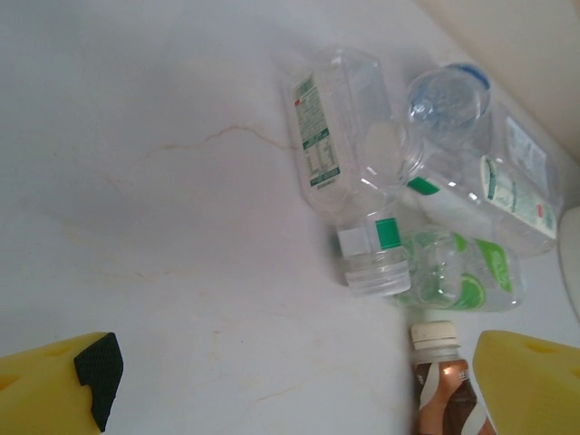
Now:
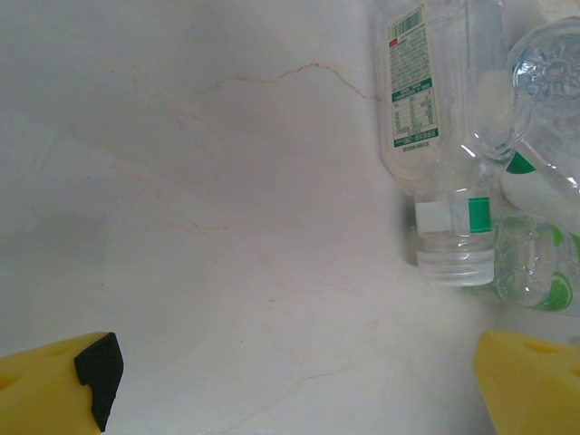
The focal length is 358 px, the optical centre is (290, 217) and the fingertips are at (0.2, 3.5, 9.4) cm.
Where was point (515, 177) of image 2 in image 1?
[427, 198]
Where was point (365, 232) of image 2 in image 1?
[297, 262]
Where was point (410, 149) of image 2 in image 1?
[322, 187]
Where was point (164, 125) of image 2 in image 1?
[103, 193]
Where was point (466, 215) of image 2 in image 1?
[376, 235]
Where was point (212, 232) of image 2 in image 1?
[155, 278]
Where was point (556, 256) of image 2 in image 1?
[462, 260]
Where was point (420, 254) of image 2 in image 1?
[347, 274]
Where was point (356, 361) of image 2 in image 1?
[303, 378]
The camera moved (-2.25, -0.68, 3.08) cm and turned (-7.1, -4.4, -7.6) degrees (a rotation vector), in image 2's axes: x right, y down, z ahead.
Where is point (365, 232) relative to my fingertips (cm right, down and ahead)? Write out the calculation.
Match in image 1: (297, 262)
Lens distortion: small
With the camera's turn undone = (297, 262) rotated by (7.1, 4.4, 7.6) degrees = (321, 220)
Shift in x = 321 - 365 = -44 px
Pixels from centre = 321 - 290 = 31 px
Depth = (focal length · move right - pixels from centre · move ahead) / shift = (358 · (-2.25) - 31 · 3.08) / (-44) = (-805.5 - 95.48) / (-44) = -900.98 / (-44) = 20.5 cm
Right of the camera = (x - centre x) · depth / focal length = (365 - 290) · 20.5 / 358 = 4.3 cm
Down from the camera = (y - centre y) · depth / focal length = (232 - 217) · 20.5 / 358 = 0.9 cm
From the fingertips = (right, down, depth) - fingertips = (4.3, 0.9, 20.5) - (0.2, 3.5, 9.4) = (4.1, -2.6, 11.1) cm
Between the fingers? no
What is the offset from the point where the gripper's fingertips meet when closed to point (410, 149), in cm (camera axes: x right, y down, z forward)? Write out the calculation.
Match in image 1: (322, 187)
Lens distortion: small
With the camera's turn undone = (322, 187) rotated by (7.1, 4.4, 7.6) degrees = (358, 148)
Shift in x = 358 - 410 = -52 px
Pixels from centre = 358 - 290 = 68 px
Depth = (focal length · move right - pixels from centre · move ahead) / shift = (358 · (-2.25) - 68 · 3.08) / (-52) = (-805.5 - 209.44) / (-52) = -1014.94 / (-52) = 19.5 cm
Right of the camera = (x - centre x) · depth / focal length = (410 - 290) · 19.5 / 358 = 6.5 cm
Down from the camera = (y - centre y) · depth / focal length = (149 - 217) · 19.5 / 358 = -3.7 cm
From the fingertips = (right, down, depth) - fingertips = (6.5, -3.7, 19.5) - (0.2, 3.5, 9.4) = (6.3, -7.2, 10.1) cm
Between the fingers? no
